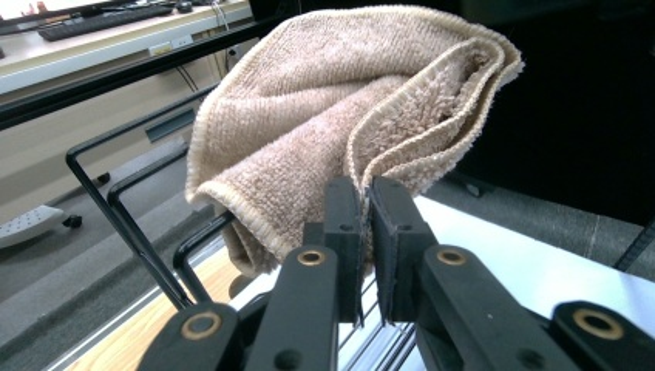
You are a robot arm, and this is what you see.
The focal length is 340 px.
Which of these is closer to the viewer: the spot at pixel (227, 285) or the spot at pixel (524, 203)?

the spot at pixel (227, 285)

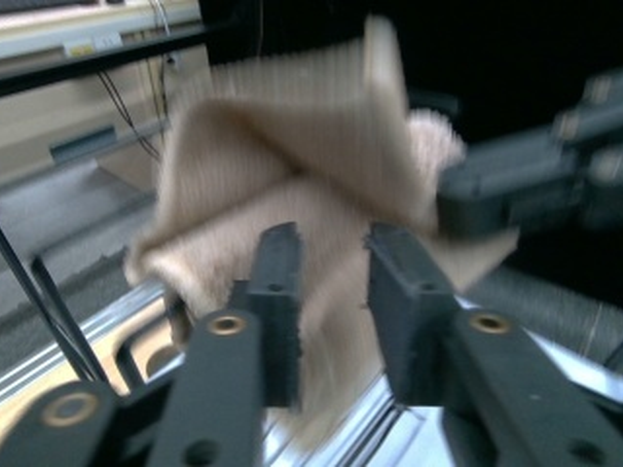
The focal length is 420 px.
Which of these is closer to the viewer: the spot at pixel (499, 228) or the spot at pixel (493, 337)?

the spot at pixel (493, 337)

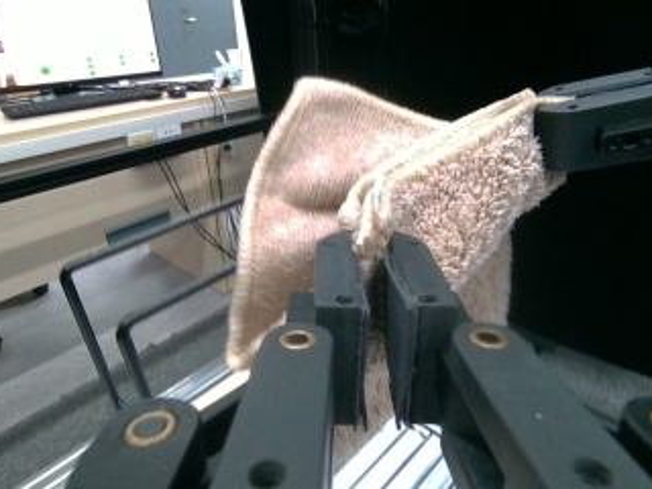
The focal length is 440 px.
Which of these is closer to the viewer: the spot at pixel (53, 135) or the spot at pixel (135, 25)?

the spot at pixel (53, 135)

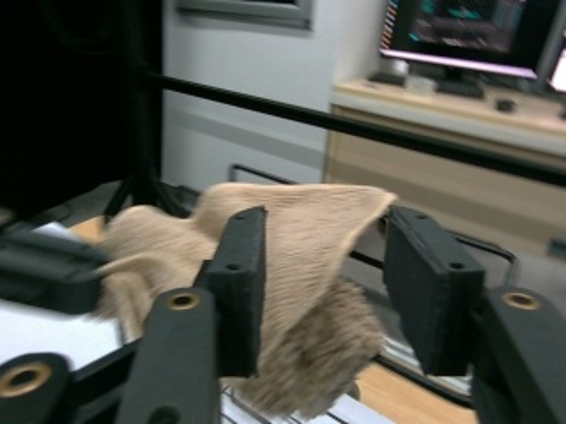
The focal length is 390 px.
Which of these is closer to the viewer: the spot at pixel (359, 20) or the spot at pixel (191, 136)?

the spot at pixel (359, 20)

